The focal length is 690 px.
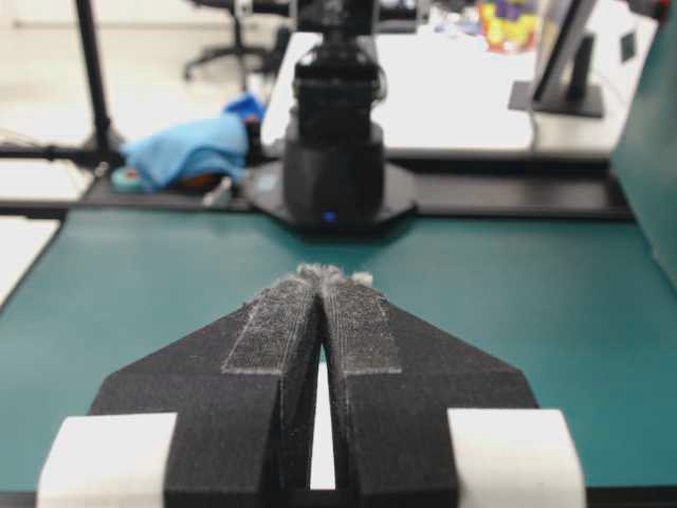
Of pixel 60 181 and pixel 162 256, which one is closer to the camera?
pixel 162 256

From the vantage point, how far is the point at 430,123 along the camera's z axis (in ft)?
3.79

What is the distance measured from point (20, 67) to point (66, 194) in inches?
140.70

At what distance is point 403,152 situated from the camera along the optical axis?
3.211ft

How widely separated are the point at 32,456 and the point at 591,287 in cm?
54.4

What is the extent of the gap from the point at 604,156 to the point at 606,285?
0.34 m

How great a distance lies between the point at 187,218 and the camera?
82.4 cm

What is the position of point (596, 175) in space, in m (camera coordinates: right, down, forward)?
(0.366, -0.124, 0.962)

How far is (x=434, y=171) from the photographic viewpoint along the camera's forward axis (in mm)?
961

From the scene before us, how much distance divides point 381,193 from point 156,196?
0.933ft

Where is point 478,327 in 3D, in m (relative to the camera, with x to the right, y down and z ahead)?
(0.136, 0.060, 0.647)

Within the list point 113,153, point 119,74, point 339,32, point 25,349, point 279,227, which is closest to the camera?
point 25,349

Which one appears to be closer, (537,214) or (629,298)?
(629,298)

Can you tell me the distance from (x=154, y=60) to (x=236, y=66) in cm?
50.1

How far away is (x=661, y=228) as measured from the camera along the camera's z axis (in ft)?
2.48

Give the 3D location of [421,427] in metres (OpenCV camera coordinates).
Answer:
(0.010, 0.018, 0.076)

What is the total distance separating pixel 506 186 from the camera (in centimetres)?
92.3

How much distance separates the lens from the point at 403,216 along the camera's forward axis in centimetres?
84.3

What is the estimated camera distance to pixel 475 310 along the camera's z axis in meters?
0.67

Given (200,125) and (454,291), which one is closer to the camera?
(454,291)

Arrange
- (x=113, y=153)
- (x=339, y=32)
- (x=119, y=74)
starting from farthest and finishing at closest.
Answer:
(x=119, y=74), (x=113, y=153), (x=339, y=32)

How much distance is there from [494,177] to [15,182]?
2.112 ft

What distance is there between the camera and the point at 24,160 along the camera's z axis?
975mm
